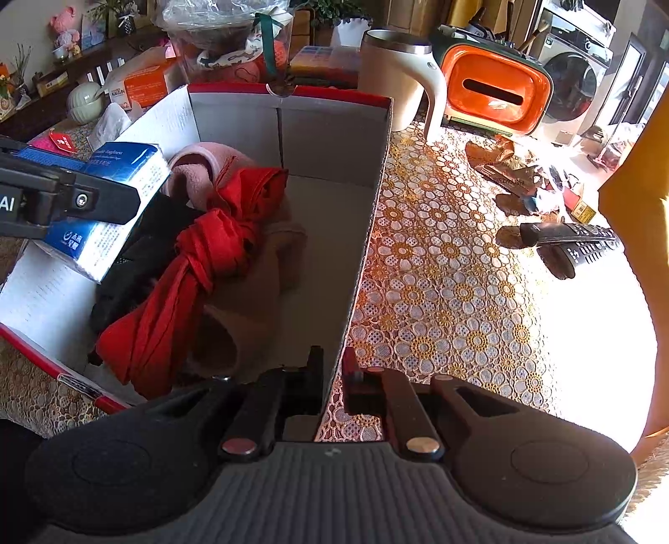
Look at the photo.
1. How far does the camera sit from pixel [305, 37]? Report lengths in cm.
approximately 124.6 cm
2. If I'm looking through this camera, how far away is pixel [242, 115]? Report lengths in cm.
approximately 26.1 cm
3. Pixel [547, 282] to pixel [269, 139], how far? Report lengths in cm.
approximately 32.0 cm
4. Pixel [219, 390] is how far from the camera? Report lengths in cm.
approximately 7.6 cm
